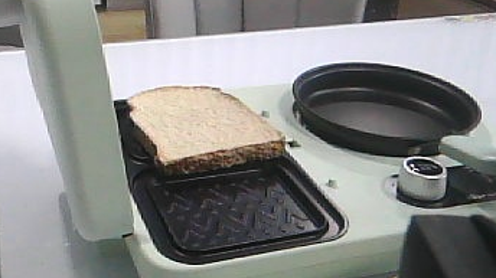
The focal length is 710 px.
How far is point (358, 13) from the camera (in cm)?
145.2
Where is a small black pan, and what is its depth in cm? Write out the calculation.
Location: (371, 108)
Opposite edges: (296, 109), (479, 109)
Span in pixels = 479 - 296 = 183 px
Real span ≈ 16.7 cm
Depth = focal length · real span / span in pixels = 710 · 16.7 / 183 = 64.8 cm
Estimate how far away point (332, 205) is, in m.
0.50
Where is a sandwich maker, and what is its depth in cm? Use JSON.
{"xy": [317, 213], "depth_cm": 49.1}
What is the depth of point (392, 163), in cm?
56.1
